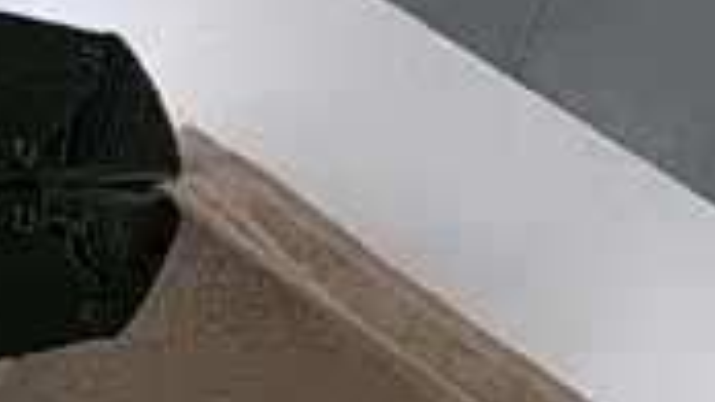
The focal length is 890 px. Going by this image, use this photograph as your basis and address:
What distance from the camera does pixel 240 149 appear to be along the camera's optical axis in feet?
1.051

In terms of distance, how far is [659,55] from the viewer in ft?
5.379

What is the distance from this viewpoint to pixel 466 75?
366mm

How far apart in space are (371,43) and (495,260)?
0.101 meters

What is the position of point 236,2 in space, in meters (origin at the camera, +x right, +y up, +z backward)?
(-0.045, 0.076, -0.347)

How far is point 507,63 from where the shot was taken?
150.3 centimetres

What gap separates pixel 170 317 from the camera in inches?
11.14

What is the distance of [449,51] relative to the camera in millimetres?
370

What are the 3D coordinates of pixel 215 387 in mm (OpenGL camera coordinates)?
(-42, -57, -279)

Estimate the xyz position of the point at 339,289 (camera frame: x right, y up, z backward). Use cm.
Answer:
(-0.5, -2.9, -30.0)

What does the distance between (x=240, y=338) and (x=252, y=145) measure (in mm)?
73

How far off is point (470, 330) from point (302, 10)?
142mm

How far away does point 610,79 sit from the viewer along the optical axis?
1565mm

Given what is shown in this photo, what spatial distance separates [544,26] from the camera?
5.163 feet

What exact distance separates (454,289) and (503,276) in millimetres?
22

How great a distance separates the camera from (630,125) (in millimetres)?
1529

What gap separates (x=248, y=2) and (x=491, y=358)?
16.3 centimetres

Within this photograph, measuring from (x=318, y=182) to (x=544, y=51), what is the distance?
1295mm
